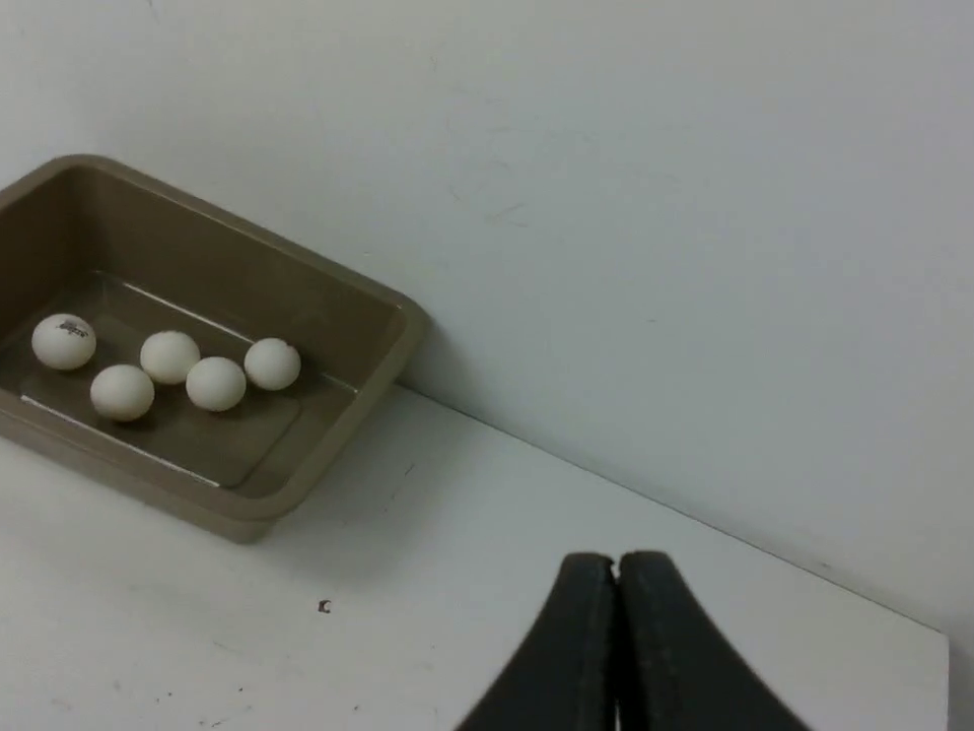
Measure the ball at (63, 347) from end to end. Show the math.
Actual size ≈ 3.9 cm
Endpoints: (63, 314), (63, 370)
Size in pixels = 370 − 314 = 56 px
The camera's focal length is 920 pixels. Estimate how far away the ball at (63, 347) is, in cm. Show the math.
Distance = focal length × actual size / size in pixels = 920 × 3.9 / 56 = 64.1 cm
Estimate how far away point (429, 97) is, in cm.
57.3
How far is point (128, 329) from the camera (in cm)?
70.0
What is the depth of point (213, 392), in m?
0.66
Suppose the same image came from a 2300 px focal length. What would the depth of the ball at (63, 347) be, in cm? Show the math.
Distance = focal length × actual size / size in pixels = 2300 × 3.9 / 56 = 160.2 cm
